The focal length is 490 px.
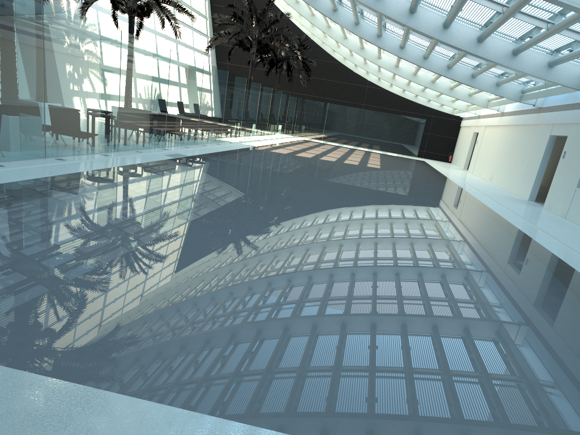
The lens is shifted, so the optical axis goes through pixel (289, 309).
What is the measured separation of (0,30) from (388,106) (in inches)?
1286

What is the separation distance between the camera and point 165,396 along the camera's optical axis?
2793 millimetres

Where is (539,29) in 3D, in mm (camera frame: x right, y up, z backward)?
(5705, 6407, -11291)

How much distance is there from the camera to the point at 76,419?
2.45m

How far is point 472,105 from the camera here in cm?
2827

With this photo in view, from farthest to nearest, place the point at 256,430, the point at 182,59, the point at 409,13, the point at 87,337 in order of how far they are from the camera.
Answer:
the point at 182,59 > the point at 409,13 > the point at 87,337 > the point at 256,430

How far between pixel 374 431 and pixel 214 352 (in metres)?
1.22

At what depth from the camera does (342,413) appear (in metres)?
2.93

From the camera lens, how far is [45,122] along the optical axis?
926 cm

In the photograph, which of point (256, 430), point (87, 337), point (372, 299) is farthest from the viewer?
point (372, 299)

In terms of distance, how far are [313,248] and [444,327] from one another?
2415 mm

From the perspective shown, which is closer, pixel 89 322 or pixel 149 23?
pixel 89 322

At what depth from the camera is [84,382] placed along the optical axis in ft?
9.19

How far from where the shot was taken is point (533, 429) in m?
3.10

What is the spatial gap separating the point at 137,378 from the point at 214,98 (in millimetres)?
17341

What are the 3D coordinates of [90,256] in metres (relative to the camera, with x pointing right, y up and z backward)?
(-1.93, 0.51, -4.78)

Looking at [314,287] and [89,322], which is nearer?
[89,322]

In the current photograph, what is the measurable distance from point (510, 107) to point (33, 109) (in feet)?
69.4

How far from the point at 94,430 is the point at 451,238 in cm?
758

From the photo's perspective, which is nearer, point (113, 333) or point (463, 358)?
point (113, 333)

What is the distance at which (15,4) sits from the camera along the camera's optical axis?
796 centimetres

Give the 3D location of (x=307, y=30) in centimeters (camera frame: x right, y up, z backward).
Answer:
(123, 1978, -3507)

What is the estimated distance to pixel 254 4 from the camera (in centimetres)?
2420
